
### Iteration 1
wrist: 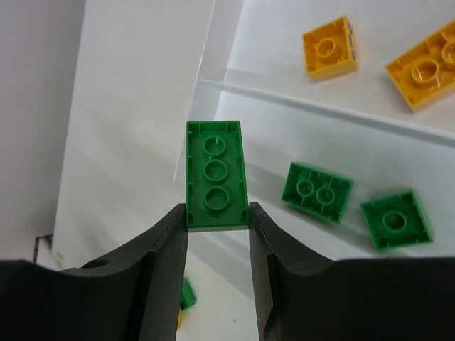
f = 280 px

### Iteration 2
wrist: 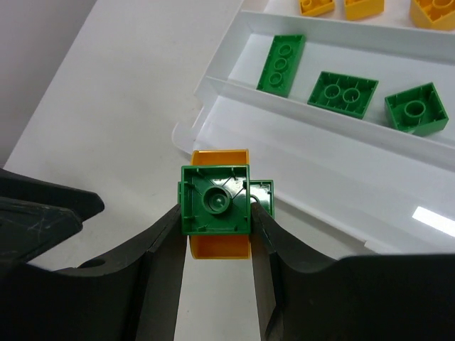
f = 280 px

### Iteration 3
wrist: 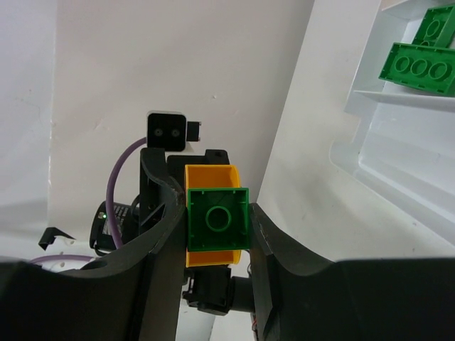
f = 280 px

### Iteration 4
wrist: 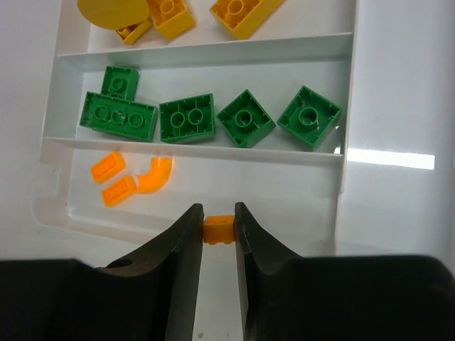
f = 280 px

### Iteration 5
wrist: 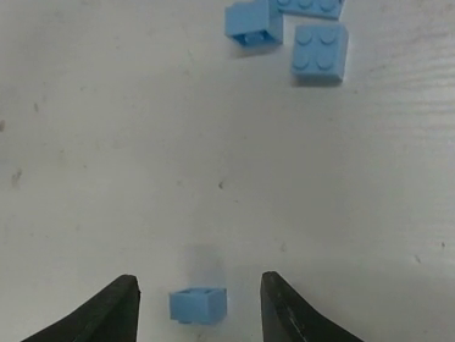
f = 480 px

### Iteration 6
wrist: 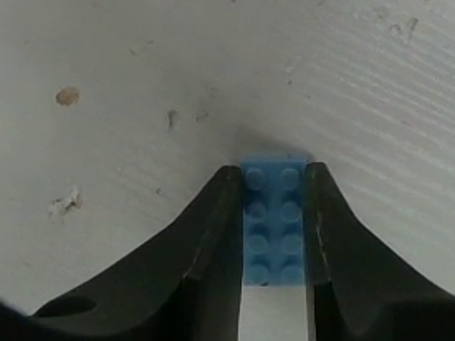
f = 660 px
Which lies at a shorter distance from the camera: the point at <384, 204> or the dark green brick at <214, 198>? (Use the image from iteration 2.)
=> The dark green brick at <214, 198>.
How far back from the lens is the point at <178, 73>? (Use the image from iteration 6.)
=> 14.7 cm.
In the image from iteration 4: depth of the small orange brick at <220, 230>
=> 13.9 cm.
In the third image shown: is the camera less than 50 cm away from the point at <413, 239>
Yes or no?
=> Yes.
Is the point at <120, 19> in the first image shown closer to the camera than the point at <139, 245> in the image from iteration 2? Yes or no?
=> No.
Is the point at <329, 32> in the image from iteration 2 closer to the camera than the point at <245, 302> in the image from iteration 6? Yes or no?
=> No.
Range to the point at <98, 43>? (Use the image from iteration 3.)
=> 63.6 cm.
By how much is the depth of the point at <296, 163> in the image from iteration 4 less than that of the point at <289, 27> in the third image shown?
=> 45.5 cm.
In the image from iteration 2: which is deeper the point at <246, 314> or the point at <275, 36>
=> The point at <275, 36>.
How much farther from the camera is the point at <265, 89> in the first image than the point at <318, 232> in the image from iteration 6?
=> 14.8 cm.
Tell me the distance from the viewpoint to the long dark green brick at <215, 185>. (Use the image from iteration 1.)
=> 14.8 cm.
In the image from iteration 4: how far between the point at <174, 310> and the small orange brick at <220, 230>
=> 6.2 cm.
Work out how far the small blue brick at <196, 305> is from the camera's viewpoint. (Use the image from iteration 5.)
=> 16.7 cm.
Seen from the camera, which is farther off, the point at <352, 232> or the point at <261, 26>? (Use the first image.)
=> The point at <261, 26>.
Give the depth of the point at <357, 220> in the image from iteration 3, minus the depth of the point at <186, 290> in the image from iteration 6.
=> 22.1 cm.
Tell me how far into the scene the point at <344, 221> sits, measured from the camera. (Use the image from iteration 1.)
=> 21.0 cm.
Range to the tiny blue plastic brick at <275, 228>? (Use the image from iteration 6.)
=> 14.8 cm.
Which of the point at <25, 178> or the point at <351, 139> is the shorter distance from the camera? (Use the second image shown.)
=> The point at <25, 178>.
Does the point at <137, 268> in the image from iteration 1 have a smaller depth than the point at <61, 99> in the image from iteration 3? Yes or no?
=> Yes.
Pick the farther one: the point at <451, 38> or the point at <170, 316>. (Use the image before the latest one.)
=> The point at <170, 316>.
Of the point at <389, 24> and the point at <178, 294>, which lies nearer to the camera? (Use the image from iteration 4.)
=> The point at <178, 294>.
